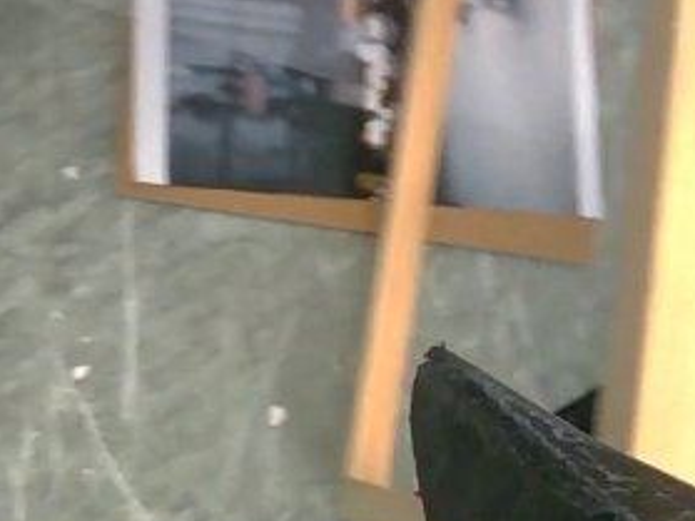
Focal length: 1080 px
I'd like the distance from the camera to the spot at pixel 494,335. Give it in centimetres. -> 63.1 cm.
Looking at this photo, what's the depth of the spot at pixel 449,310? Give it in centimetres. -> 61.5 cm.
Checking: how far is the spot at pixel 110,26 from my camera right now? Give it in centimetres. -> 52.0 cm.
Please report the distance between the lens and the spot at pixel 240,115. Give it in centimetres. -> 55.1 cm.
Give the 3D distance separating the spot at pixel 392,243 and the spot at pixel 110,26. Give it in centimetres. -> 18.0 cm.
Say the depth of the spot at pixel 392,243. Give it in centimetres. -> 56.5 cm.
